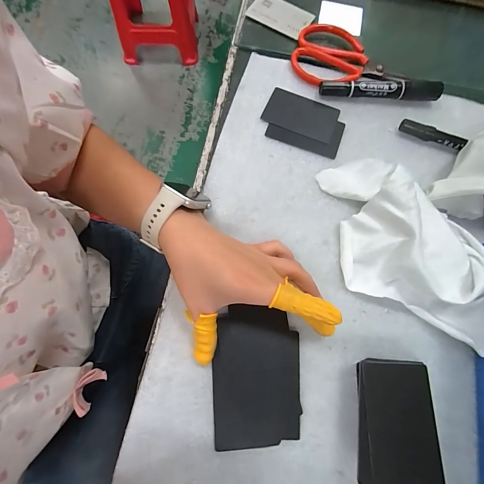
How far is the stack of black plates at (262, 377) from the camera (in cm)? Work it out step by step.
Edge pixels: (253, 305), (258, 447)
Physical size parallel to the image plane ≈ 12.5 cm
Size in pixels = √((258 − 253)² + (447 − 305)²) = 142 px
Focal length ≈ 270 px
Distance from the camera = focal length × physical size / size in pixels = 270 × 12.5 / 142 = 23.8 cm
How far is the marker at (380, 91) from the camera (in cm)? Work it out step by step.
Edge pixels: (319, 89), (443, 90)
Physical size parallel to the image plane ≈ 14.9 cm
Size in pixels = √((443 − 319)² + (90 − 89)²) = 124 px
Distance from the camera = focal length × physical size / size in pixels = 270 × 14.9 / 124 = 32.4 cm
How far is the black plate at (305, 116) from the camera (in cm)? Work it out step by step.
Edge pixels: (267, 102), (334, 128)
Physical size parallel to the image plane ≈ 8.6 cm
Size in pixels = √((334 − 267)² + (128 − 102)²) = 72 px
Distance from the camera = focal length × physical size / size in pixels = 270 × 8.6 / 72 = 32.2 cm
